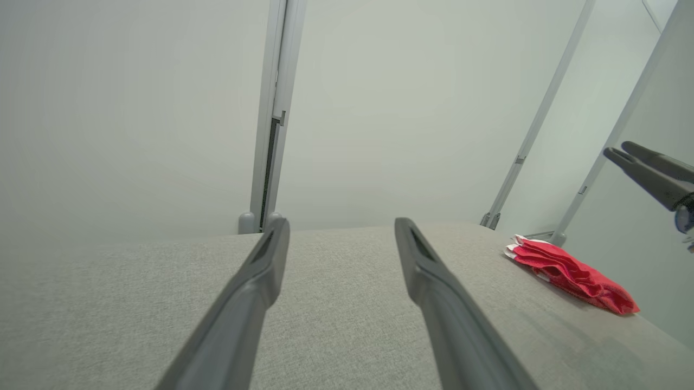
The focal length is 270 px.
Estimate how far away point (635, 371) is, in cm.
27.7
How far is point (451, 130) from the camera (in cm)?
85.4
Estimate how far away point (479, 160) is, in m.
0.982
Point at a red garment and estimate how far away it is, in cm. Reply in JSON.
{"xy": [555, 266], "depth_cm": 39.7}
